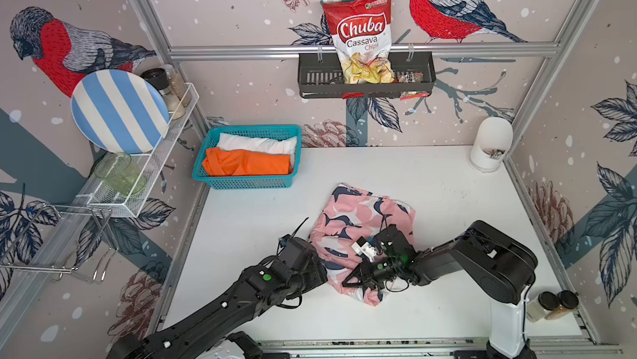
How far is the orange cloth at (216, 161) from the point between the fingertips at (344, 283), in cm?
60.9
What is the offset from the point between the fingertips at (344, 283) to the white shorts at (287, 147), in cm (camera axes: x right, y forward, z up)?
-21.1, 26.3, 41.1
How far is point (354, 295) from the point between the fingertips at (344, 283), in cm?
5.0
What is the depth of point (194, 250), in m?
0.973
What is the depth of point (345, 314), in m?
0.861
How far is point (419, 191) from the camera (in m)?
1.100
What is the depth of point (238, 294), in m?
0.548
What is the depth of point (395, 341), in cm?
81.3
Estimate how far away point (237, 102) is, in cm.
111.4
